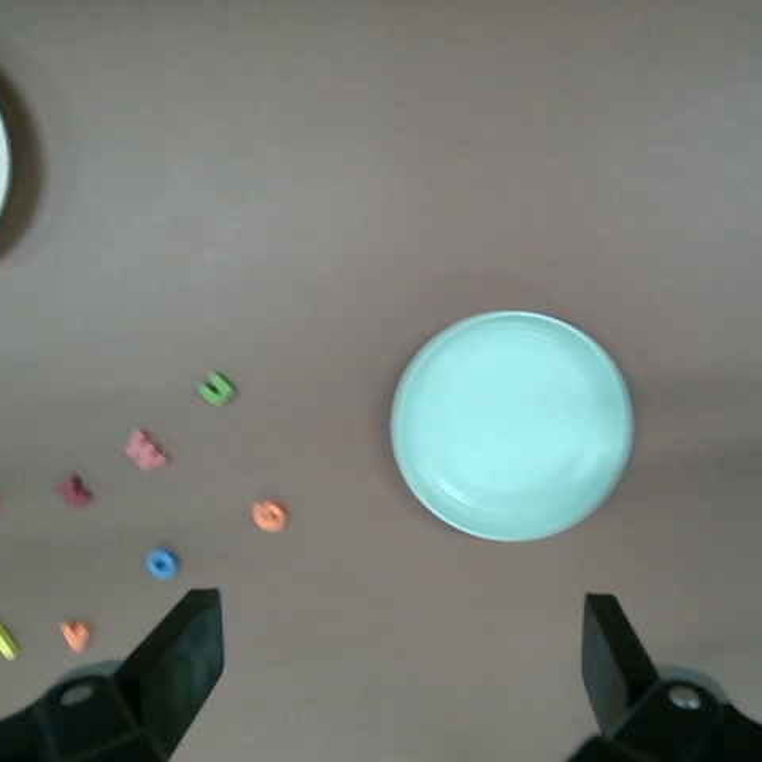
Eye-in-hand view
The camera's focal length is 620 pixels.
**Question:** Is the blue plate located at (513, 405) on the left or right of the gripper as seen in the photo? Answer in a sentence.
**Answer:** Horizontally, the blue plate located at (513, 405) is offset from the gripper to the right.

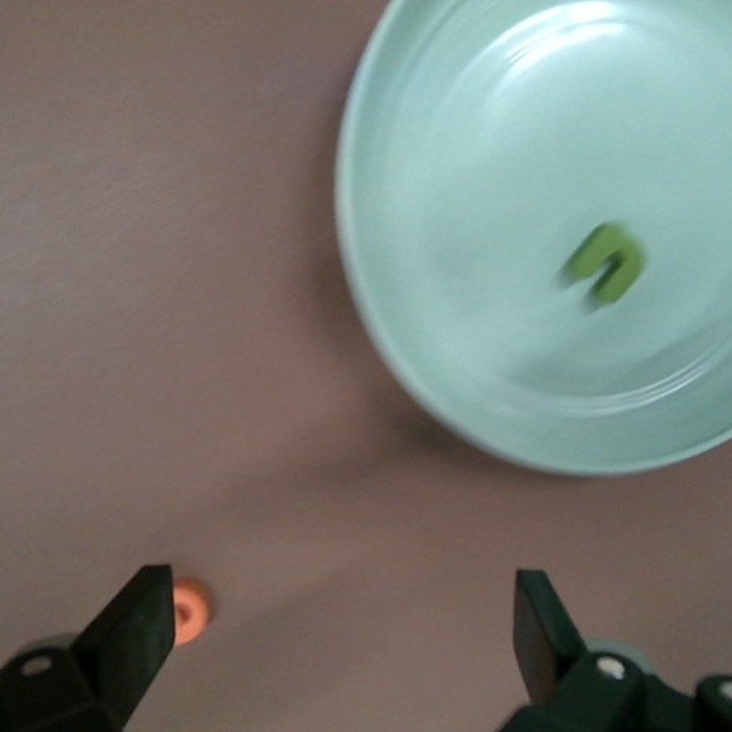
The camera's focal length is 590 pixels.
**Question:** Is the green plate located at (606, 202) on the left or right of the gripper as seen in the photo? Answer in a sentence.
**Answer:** Horizontally, the green plate located at (606, 202) is offset from the gripper to the right.

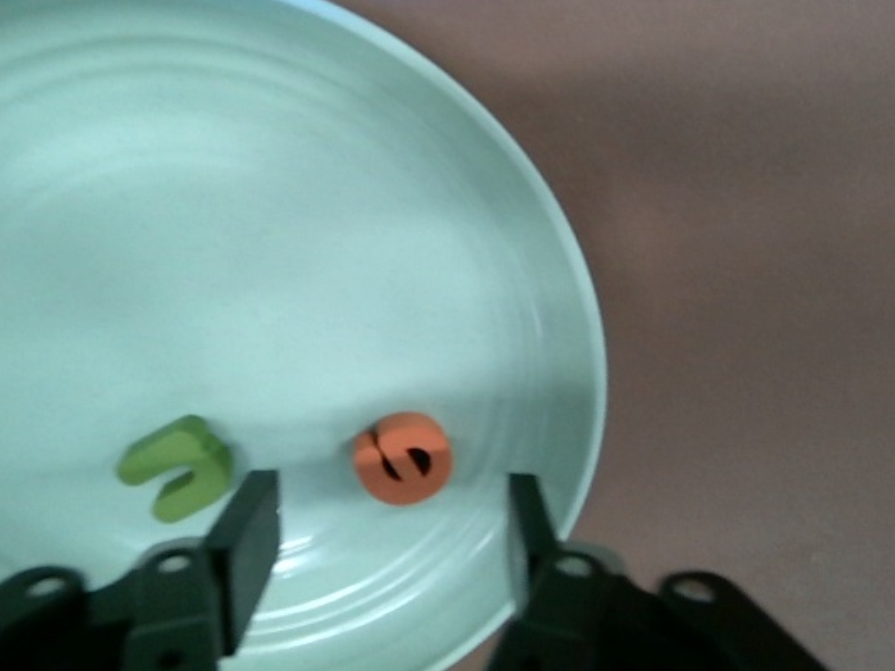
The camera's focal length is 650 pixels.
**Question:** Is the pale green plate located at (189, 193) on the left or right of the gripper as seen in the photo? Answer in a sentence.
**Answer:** Horizontally, the pale green plate located at (189, 193) is offset from the gripper to the left.

